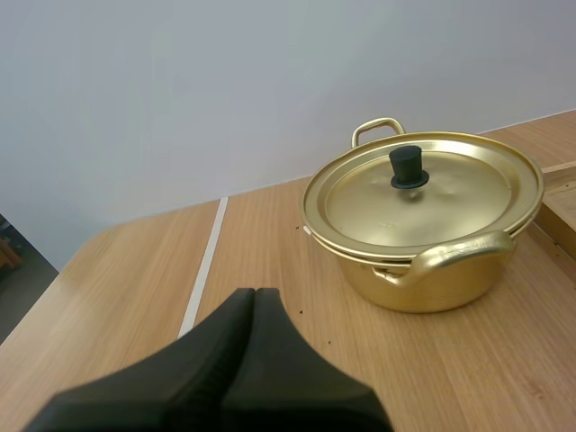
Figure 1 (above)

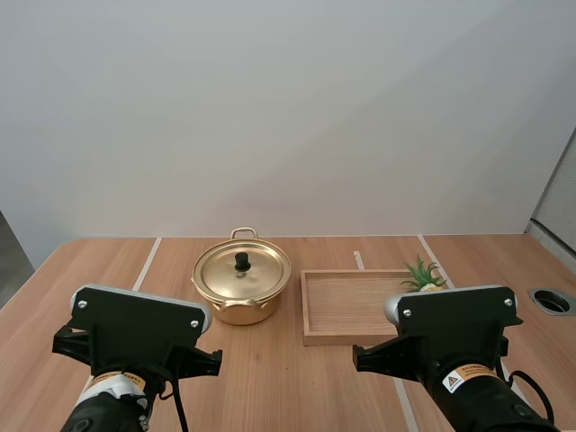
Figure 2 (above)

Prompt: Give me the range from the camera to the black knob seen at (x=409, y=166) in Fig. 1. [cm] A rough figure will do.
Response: Around 25 cm.

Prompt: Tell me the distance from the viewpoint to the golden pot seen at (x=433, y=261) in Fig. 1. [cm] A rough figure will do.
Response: The golden pot seen at (x=433, y=261) in Fig. 1 sits about 18 cm away.

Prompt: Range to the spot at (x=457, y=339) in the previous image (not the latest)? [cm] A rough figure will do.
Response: 23 cm from the camera.

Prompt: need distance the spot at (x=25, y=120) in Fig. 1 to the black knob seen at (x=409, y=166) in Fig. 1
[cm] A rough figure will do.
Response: Just about 47 cm.

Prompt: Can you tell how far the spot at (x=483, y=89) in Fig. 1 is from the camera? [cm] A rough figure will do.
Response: It's roughly 42 cm from the lens.

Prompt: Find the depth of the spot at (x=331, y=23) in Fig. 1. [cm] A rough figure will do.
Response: It's 38 cm away.

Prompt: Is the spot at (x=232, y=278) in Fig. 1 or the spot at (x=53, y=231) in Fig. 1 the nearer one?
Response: That's the spot at (x=232, y=278) in Fig. 1.

